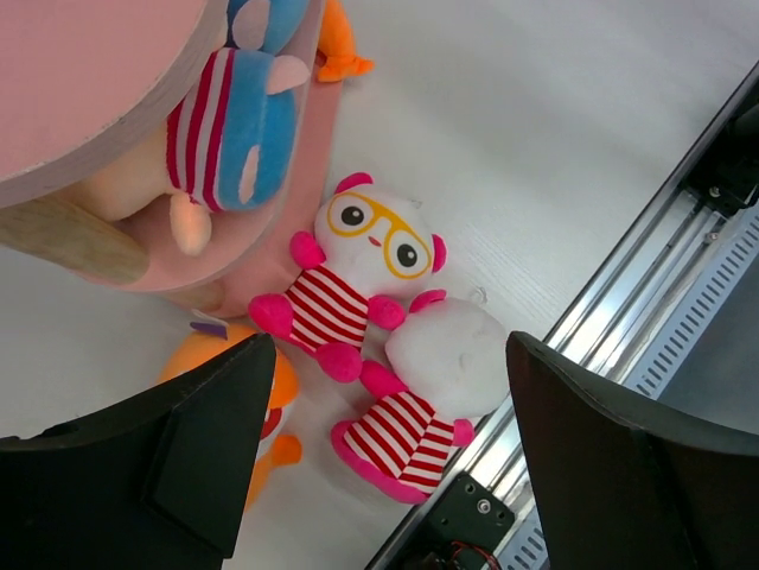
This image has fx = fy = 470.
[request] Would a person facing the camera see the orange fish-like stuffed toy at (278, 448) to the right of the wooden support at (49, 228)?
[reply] no
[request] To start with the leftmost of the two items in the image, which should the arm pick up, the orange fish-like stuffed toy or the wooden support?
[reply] the wooden support
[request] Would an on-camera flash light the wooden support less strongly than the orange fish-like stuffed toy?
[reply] no
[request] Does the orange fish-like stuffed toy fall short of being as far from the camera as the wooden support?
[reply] no
